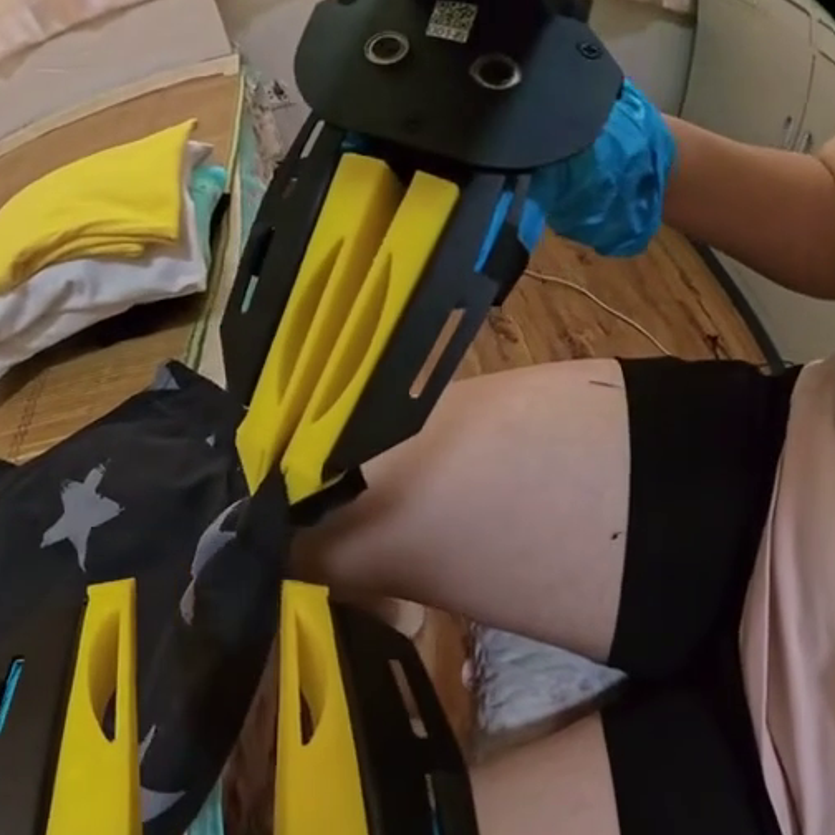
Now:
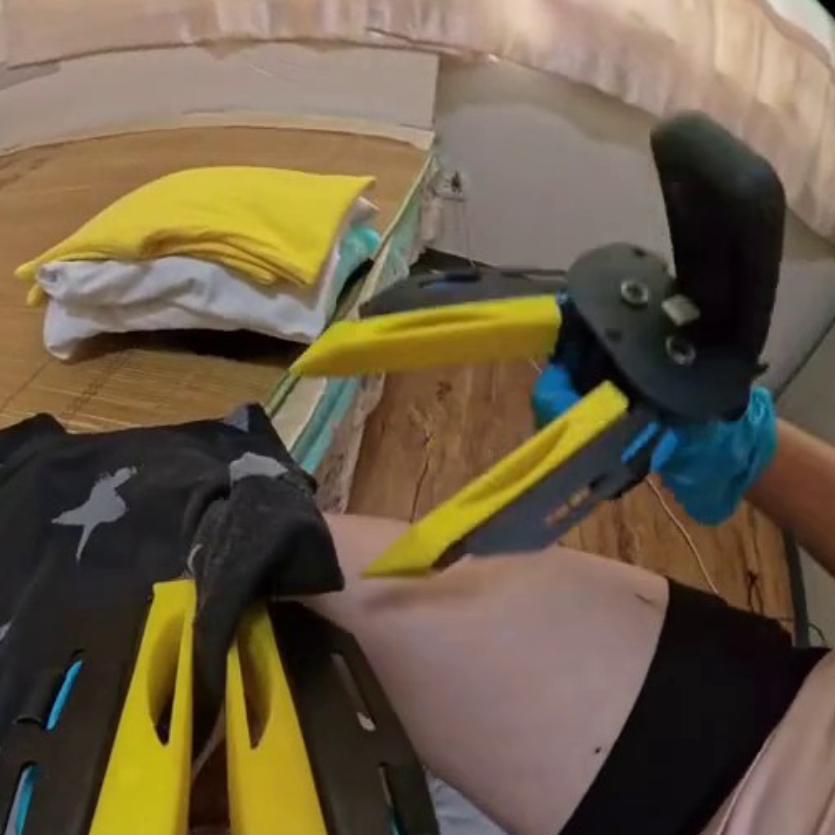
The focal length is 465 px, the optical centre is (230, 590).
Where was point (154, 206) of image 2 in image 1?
[8, 233]
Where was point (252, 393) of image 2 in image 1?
[167, 355]
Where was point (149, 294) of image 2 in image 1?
[37, 312]
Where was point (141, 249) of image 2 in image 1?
[12, 276]
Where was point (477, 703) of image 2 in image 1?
[487, 539]
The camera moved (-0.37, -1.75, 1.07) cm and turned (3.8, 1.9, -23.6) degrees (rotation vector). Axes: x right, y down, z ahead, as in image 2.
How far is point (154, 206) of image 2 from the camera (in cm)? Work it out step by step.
In image 1: (8, 233)
Lens distortion: too large to triangulate
Estimated depth ≈ 34.1 cm
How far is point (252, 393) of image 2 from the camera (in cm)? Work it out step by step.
In image 1: (167, 355)
Lens distortion: too large to triangulate
Estimated depth ≈ 39.8 cm
